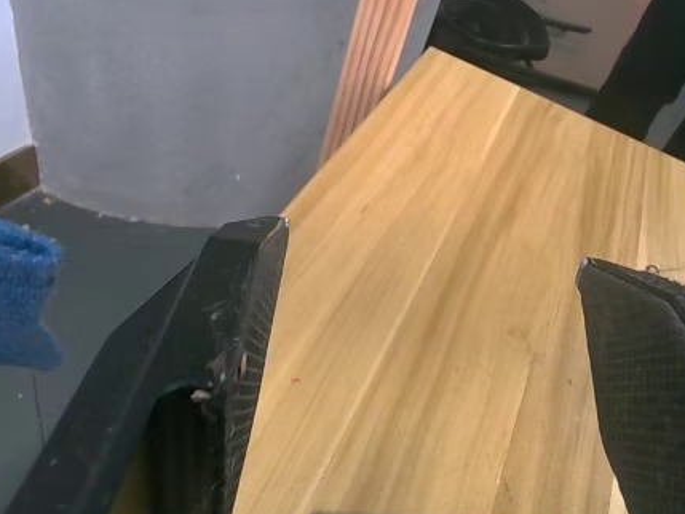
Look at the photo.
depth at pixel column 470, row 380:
36.5 centimeters
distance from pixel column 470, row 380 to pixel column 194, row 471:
31.5 centimeters
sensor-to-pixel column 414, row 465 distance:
32.2 centimeters
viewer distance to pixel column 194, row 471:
6.7 centimeters
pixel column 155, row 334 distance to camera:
6.9 centimeters
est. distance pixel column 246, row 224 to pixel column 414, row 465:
26.0 centimeters
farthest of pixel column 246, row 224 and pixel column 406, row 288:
pixel column 406, row 288
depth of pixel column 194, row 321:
7.0 centimeters
